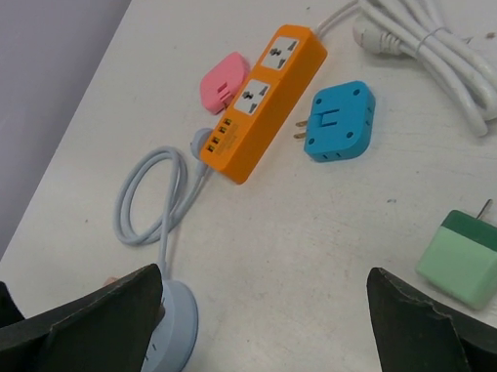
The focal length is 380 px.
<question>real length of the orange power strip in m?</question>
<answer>0.155</answer>
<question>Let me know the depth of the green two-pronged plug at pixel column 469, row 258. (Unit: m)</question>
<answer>0.212</answer>
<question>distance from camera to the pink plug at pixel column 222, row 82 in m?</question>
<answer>0.434</answer>
